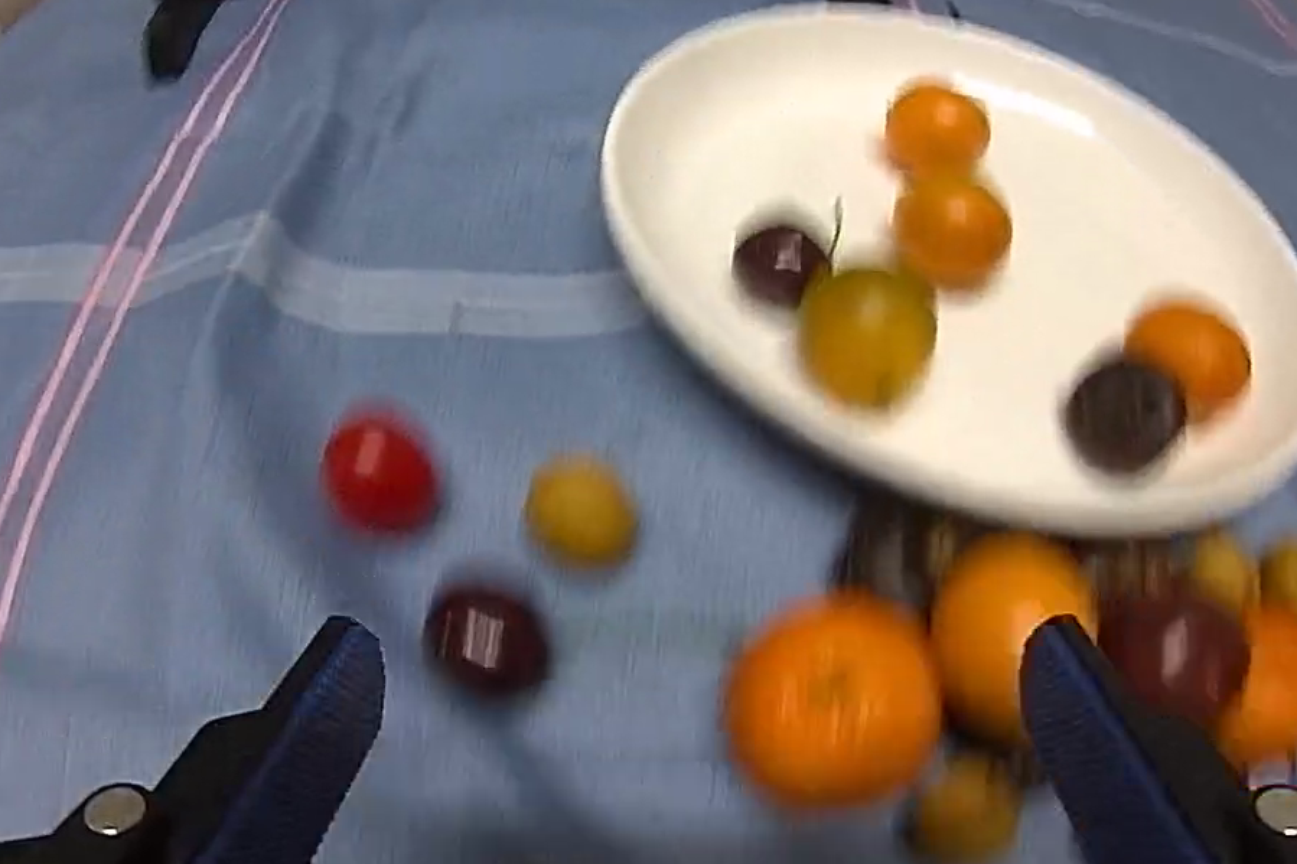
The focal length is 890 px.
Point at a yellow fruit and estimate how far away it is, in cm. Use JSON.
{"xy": [580, 511], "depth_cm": 19.9}
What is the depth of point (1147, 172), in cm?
32.7
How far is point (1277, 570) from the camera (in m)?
0.207
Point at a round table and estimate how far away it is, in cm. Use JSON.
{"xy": [32, 342], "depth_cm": 22.7}
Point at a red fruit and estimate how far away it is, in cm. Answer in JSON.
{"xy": [378, 472], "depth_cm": 19.4}
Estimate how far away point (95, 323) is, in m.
0.235
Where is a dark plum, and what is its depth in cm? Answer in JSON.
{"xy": [489, 641], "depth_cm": 17.4}
